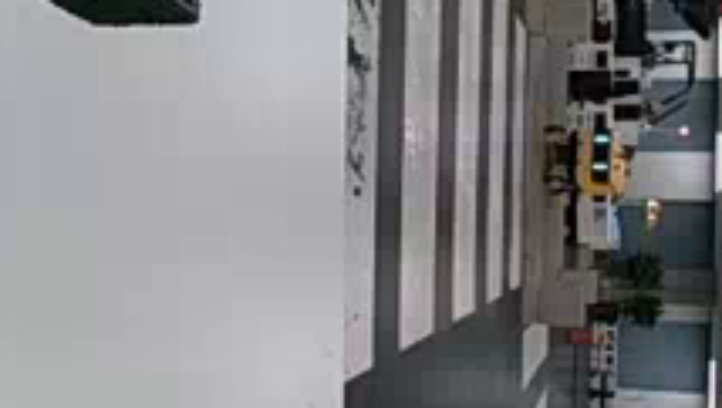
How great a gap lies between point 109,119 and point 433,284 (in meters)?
3.349

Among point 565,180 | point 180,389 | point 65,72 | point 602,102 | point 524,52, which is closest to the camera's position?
point 65,72

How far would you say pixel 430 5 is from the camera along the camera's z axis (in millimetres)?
3532

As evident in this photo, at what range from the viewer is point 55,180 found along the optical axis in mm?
338

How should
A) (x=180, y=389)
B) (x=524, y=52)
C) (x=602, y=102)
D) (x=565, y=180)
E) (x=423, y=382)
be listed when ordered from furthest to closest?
(x=602, y=102), (x=565, y=180), (x=524, y=52), (x=423, y=382), (x=180, y=389)

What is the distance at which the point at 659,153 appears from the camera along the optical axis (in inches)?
387.49

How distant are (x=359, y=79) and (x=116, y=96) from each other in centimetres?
236.7

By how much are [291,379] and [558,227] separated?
306.89 inches

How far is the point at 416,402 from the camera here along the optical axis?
3.430 meters

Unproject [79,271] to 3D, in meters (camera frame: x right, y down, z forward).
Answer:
(-0.124, 0.031, 0.350)

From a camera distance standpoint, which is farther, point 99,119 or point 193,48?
point 193,48

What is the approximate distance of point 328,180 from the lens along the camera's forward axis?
23.86 inches

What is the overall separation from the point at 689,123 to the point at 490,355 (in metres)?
6.242

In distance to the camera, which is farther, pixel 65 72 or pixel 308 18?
pixel 308 18

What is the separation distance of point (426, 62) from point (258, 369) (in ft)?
10.278

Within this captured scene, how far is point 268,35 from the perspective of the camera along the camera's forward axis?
0.514 meters

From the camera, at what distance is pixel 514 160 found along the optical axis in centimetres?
572.6

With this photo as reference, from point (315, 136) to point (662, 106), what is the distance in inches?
397.58

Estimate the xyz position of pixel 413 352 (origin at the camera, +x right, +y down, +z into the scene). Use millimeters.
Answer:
(246, 681, 3338)

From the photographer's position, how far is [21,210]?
32.1cm

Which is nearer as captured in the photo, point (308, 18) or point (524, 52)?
point (308, 18)

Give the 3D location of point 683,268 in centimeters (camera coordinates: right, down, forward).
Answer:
(457.4, 90.7, 985.1)

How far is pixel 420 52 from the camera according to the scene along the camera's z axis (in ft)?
11.113
